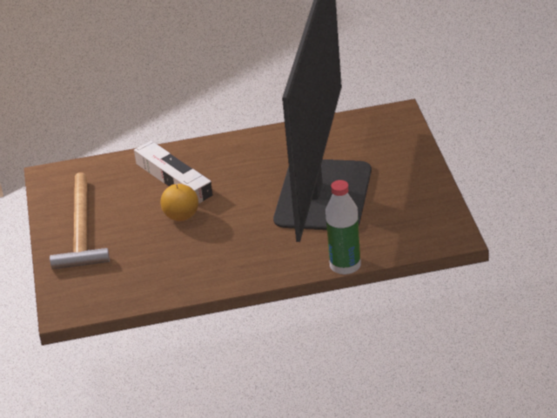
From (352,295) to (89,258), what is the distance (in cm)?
101.1

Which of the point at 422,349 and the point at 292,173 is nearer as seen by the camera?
the point at 292,173

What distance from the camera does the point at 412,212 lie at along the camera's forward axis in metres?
2.868

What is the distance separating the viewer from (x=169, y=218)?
2894 millimetres

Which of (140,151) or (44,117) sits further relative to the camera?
(44,117)

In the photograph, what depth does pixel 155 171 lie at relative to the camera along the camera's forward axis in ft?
9.906

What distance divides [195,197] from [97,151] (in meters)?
1.408

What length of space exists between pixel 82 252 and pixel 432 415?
951mm

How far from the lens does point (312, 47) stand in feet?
8.875

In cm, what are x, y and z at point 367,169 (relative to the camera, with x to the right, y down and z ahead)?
(17.9, -8.0, 297.5)

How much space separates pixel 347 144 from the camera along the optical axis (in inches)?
120.66

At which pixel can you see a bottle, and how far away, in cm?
[343,230], 267.7 cm

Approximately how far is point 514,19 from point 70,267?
2234mm

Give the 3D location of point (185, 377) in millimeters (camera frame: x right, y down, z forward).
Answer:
(-218, 396, 3474)

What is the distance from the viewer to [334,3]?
2.931m

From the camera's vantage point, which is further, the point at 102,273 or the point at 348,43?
the point at 348,43

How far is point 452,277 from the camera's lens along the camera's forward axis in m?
3.676

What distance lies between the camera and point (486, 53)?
4474 millimetres

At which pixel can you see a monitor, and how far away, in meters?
[312, 128], 2.754 meters
